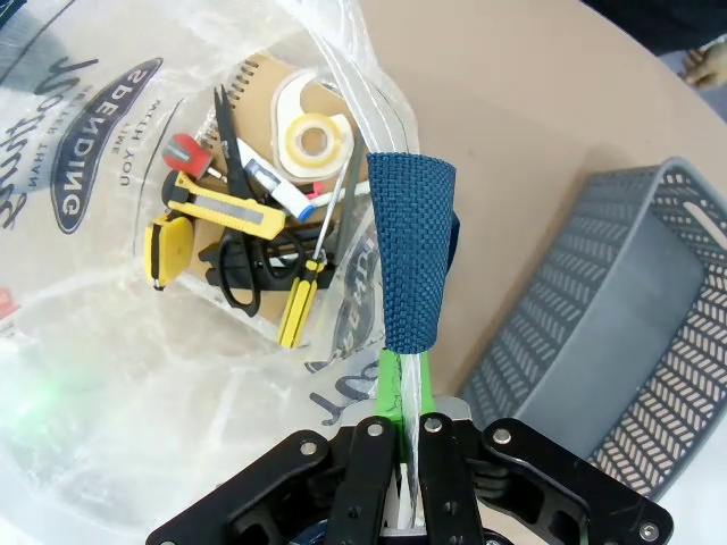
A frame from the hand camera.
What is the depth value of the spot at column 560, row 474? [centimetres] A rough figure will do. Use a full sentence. The distance between the lens and the spot at column 560, row 474 is 8 cm.
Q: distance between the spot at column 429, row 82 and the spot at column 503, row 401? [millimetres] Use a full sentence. Between the spot at column 429, row 82 and the spot at column 503, row 401, the distance is 286 mm.
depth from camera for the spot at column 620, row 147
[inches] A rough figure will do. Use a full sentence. The depth of the spot at column 620, row 147 is 14 in.
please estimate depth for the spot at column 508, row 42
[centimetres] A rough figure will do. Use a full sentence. From the viewpoint of this photo, the spot at column 508, row 42 is 34 cm away.
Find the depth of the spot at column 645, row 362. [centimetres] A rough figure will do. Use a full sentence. Measured from the camera, the spot at column 645, row 362 is 40 cm away.
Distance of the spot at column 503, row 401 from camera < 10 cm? No
